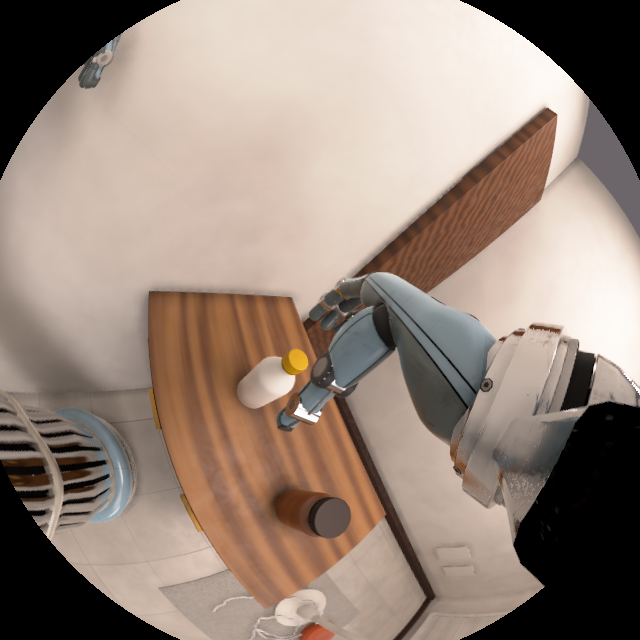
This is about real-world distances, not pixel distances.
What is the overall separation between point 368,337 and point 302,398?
6.1 centimetres

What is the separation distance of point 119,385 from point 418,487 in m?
1.870

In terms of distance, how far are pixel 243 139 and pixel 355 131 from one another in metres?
0.171

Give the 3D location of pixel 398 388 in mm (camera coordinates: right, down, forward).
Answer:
(488, 426, 1198)

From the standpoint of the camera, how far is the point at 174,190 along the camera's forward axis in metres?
0.211

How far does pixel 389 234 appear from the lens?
524 mm

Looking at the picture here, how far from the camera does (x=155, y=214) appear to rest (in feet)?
0.736

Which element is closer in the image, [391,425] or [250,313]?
[250,313]

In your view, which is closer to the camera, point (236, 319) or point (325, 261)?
point (236, 319)

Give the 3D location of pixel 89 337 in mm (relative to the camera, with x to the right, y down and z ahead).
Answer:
(-633, 48, 324)

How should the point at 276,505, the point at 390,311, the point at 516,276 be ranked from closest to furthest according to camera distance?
the point at 390,311 < the point at 276,505 < the point at 516,276

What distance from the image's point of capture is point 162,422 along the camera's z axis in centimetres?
24.9

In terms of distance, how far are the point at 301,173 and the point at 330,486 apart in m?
0.610

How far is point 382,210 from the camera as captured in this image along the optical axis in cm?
42.8

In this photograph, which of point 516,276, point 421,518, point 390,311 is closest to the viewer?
point 390,311

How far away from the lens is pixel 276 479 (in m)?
0.312

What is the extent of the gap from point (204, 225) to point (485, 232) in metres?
0.951

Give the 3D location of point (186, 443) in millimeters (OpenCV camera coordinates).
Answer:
(-221, 204, 257)

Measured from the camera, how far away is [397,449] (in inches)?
46.13

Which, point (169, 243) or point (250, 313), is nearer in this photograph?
point (169, 243)

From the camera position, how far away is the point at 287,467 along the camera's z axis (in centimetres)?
34.0

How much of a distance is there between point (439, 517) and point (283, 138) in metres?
2.014

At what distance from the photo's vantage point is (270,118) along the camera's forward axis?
18.0cm
